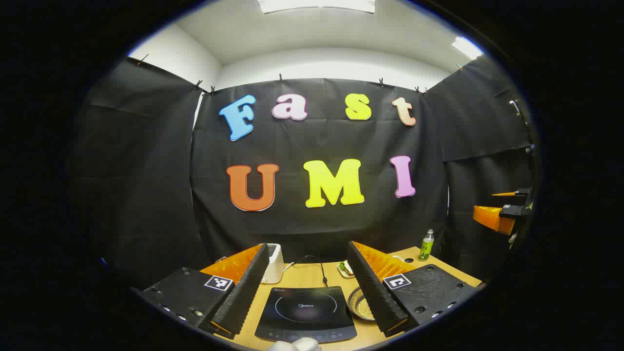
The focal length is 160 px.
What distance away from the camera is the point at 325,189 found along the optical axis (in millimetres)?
855

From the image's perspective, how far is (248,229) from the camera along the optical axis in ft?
2.59

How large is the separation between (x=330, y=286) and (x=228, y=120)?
3.790 feet

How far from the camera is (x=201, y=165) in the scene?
793 millimetres

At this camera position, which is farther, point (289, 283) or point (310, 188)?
point (310, 188)

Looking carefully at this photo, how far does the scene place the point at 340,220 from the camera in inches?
32.73

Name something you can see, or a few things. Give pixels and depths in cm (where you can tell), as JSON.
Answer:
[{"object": "black induction cooktop", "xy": [305, 309]}, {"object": "pot", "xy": [359, 304]}, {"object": "cable", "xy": [321, 270]}, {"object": "green bottle", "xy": [427, 244], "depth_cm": 52.1}]

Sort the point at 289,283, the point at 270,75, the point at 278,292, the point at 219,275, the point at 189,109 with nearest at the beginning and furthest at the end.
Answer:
the point at 219,275 → the point at 278,292 → the point at 289,283 → the point at 189,109 → the point at 270,75

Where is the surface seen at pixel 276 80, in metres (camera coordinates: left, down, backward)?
(0.246, -0.799, -0.898)

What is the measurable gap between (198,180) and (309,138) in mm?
750

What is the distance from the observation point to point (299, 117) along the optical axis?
891 millimetres

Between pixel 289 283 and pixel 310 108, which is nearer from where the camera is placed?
pixel 289 283

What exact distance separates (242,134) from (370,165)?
0.81 metres

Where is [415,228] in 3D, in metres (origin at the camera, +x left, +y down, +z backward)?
(-0.700, 0.379, -0.820)

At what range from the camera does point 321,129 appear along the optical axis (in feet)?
2.92

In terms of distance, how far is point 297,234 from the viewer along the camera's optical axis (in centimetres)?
80.3

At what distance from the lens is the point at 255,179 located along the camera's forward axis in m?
0.83

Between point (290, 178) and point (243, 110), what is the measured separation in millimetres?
598
